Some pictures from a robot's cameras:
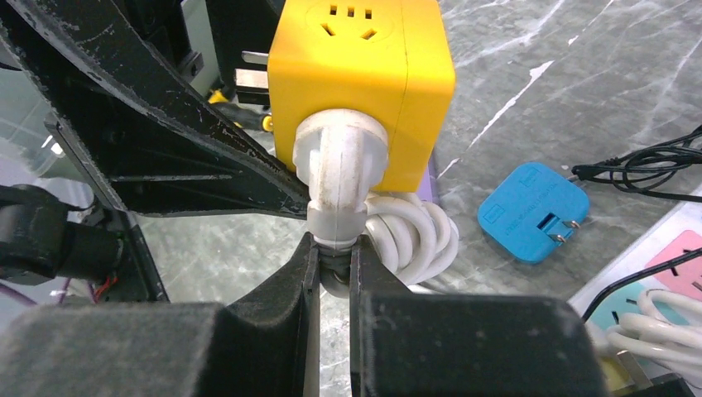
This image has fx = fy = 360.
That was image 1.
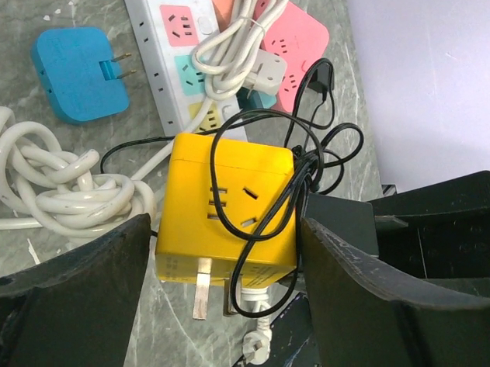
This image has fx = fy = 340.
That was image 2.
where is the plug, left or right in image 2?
Left.
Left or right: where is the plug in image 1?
Right.
